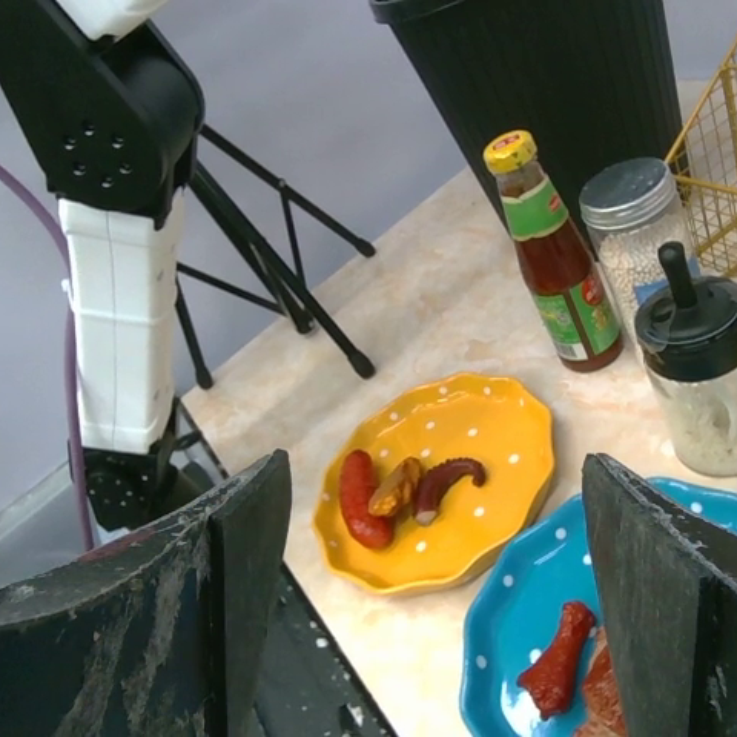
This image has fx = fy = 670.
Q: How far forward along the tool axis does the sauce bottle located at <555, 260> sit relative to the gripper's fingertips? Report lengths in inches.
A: The sauce bottle located at <555, 260>: 10.8 inches.
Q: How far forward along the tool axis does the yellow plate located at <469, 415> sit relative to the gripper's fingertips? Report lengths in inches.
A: The yellow plate located at <469, 415>: 9.4 inches.
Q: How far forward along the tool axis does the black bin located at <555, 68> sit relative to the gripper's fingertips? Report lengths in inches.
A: The black bin located at <555, 68>: 16.2 inches.
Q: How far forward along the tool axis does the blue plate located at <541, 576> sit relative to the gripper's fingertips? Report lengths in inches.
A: The blue plate located at <541, 576>: 3.3 inches.
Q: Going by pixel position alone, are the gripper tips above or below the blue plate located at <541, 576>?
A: The gripper tips appear above the blue plate located at <541, 576> in the photo.
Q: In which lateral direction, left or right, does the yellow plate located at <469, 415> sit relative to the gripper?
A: That's right.
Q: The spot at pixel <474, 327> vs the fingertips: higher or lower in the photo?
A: In the photo, the spot at pixel <474, 327> appears higher than the fingertips.
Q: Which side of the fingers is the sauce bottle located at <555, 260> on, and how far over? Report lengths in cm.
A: Something like 7.5 centimetres to the right.
